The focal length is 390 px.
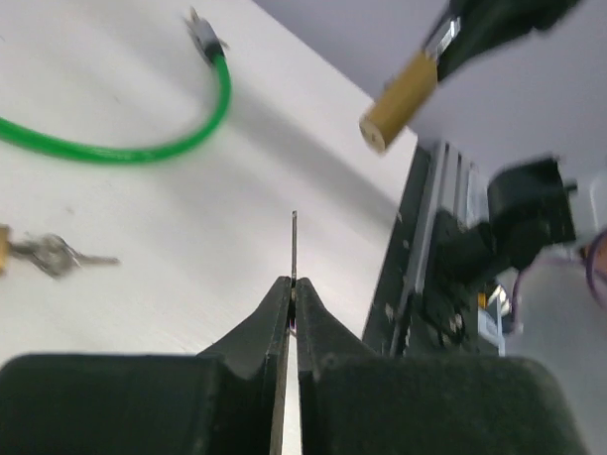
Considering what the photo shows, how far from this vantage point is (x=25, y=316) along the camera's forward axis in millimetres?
209

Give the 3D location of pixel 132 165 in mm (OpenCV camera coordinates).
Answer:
(-137, -50, 307)

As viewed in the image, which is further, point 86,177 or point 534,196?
point 534,196

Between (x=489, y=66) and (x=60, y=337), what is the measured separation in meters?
0.659

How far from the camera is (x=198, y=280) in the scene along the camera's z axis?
28.0 cm

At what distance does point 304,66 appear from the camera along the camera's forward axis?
57.3 centimetres

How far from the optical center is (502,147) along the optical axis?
671 mm

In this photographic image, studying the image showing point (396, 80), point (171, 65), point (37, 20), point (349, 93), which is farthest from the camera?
point (349, 93)

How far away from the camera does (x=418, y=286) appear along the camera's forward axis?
411 mm

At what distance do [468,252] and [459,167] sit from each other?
0.293 meters

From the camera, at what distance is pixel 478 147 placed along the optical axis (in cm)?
68.4

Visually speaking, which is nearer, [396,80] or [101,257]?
[396,80]

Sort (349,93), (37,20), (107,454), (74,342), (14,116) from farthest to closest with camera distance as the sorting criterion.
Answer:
(349,93)
(37,20)
(14,116)
(74,342)
(107,454)

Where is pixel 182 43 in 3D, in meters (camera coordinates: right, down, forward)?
(-0.139, -0.211, 0.441)

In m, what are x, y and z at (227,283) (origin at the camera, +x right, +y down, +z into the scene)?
(-0.058, 0.042, 0.292)

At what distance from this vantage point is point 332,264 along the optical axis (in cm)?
36.4

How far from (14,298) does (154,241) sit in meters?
0.091

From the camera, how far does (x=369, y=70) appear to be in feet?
2.171

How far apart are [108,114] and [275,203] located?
0.532 feet

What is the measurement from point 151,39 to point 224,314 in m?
0.320

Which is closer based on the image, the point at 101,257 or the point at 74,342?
the point at 74,342

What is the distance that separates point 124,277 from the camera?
25.2 centimetres

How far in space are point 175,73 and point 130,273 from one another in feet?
0.792
